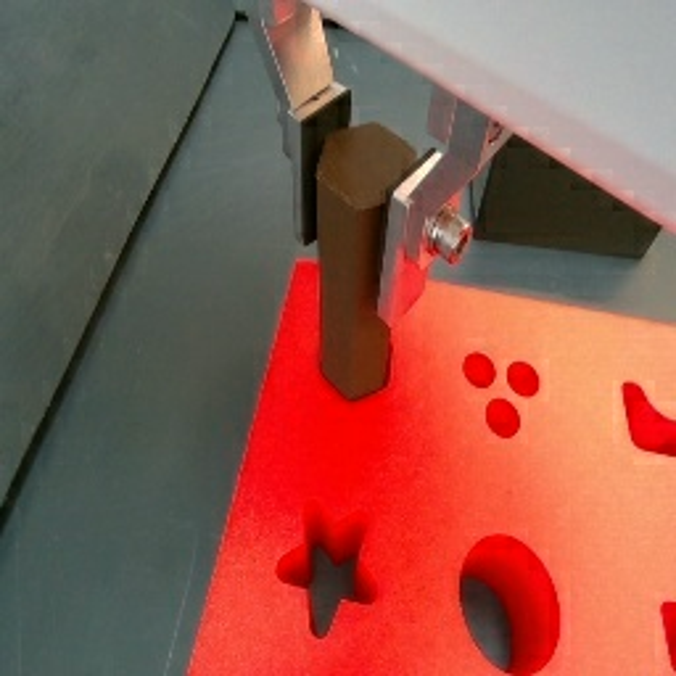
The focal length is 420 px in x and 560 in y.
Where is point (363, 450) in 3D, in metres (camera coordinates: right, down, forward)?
(0.014, 0.035, 0.175)

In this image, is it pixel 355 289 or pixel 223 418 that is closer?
pixel 355 289

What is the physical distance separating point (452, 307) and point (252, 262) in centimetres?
14.8

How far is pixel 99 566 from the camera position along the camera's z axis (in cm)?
20.2

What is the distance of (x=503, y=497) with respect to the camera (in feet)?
0.54

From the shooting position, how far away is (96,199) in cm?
28.6

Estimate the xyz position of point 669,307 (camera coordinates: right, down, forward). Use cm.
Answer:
(22.5, -1.7, 27.2)

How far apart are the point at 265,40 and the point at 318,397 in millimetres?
110

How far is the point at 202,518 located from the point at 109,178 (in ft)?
0.66

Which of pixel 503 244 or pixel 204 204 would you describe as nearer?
pixel 503 244

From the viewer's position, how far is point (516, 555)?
6.40 inches

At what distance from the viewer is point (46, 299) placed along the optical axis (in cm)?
24.7

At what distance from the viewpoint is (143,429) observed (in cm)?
23.6

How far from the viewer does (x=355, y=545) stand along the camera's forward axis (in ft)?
0.56

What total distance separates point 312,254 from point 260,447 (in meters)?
0.15

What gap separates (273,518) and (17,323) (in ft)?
0.59

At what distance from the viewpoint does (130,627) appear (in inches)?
7.46

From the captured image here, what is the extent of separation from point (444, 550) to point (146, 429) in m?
0.17

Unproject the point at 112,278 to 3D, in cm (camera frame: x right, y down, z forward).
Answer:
(-15.3, -3.3, 28.9)

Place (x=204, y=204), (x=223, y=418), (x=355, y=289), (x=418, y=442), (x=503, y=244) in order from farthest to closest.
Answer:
(x=204, y=204) > (x=503, y=244) > (x=223, y=418) > (x=418, y=442) > (x=355, y=289)

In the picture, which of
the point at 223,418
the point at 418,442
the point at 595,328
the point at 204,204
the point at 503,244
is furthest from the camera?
the point at 204,204

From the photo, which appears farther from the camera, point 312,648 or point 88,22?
point 88,22

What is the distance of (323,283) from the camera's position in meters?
0.15
